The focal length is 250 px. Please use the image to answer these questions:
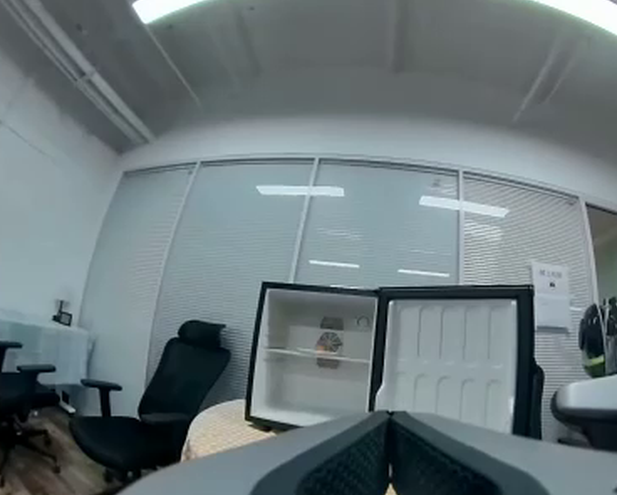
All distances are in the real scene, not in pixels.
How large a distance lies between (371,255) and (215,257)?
3.665 feet

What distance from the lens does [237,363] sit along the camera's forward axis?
5.083 feet

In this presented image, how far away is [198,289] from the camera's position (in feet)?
6.014

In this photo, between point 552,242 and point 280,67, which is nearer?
point 552,242

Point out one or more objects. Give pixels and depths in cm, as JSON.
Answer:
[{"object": "fridge", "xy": [317, 354], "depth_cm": 76.1}]

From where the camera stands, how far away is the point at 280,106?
2.355 metres

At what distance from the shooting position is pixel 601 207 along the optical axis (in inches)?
49.49

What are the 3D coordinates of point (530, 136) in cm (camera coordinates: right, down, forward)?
(188.3, -111.0, 166.6)

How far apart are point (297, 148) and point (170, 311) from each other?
61.88 inches

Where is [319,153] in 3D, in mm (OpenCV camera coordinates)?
(66, -738, 2004)

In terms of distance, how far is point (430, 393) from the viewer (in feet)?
1.652

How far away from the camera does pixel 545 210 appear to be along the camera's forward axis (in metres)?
1.403

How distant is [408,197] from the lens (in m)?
1.704

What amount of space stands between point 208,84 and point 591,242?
4030mm

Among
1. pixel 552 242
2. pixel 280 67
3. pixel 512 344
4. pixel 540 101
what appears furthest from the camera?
pixel 280 67

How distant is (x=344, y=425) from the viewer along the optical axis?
0.085 meters

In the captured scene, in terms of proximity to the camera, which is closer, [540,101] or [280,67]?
[540,101]

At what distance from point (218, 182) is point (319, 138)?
89.3cm
